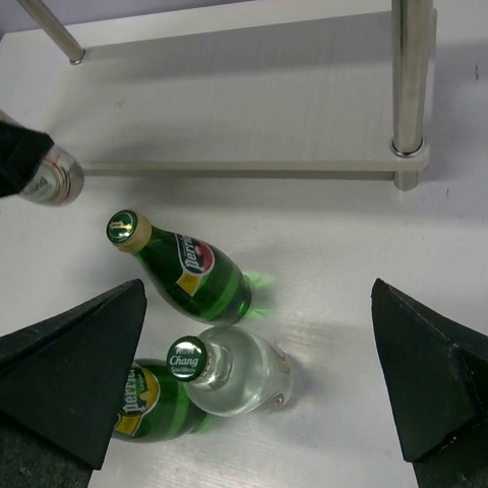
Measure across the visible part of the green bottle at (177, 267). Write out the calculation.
Physical size ≈ 5.2 cm
Edge pixels: (163, 296), (192, 238)
Size in the image = √((192 − 163)² + (296 − 238)²) = 65 px
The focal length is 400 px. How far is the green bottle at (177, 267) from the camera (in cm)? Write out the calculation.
Depth = focal length × physical size / size in the image = 400 × 5.2 / 65 = 32.0 cm
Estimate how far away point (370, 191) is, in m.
0.430
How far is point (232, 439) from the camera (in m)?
0.373
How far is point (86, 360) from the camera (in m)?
0.104
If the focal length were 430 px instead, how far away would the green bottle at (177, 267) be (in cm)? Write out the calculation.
Depth = focal length × physical size / size in the image = 430 × 5.2 / 65 = 34.4 cm
